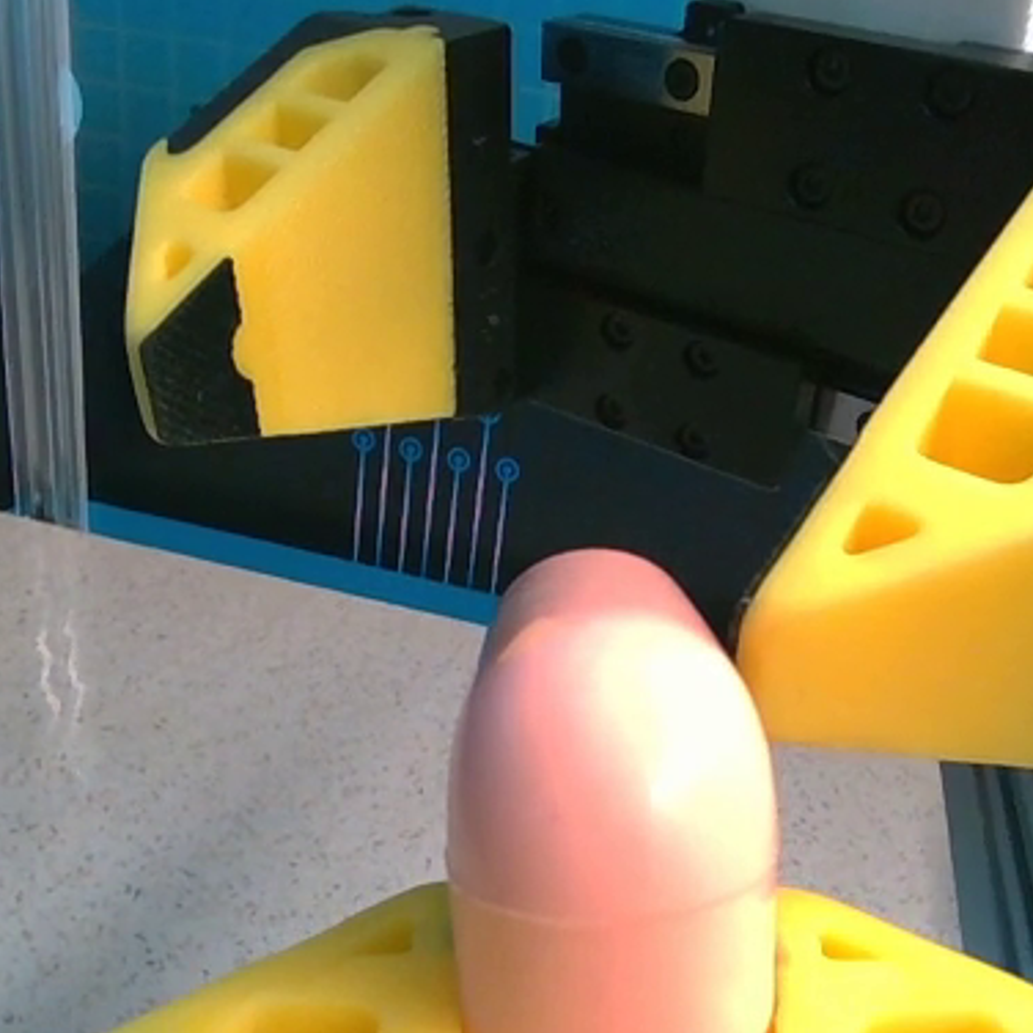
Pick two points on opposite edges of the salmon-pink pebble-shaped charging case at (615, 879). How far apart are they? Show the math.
Real size: about 2.0 cm
Edge pixels: (449, 879), (776, 879)
Size in the image = 776 - 449 = 327 px
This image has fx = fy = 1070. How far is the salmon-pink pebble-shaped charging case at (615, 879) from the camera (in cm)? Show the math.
Depth = focal length * real size / size in the image = 1070 * 2.0 / 327 = 6.5 cm
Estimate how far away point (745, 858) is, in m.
0.063
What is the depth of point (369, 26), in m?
0.148
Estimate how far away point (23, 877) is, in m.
0.452
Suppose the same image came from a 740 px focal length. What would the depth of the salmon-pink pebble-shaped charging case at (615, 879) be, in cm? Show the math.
Depth = focal length * real size / size in the image = 740 * 2.0 / 327 = 4.5 cm
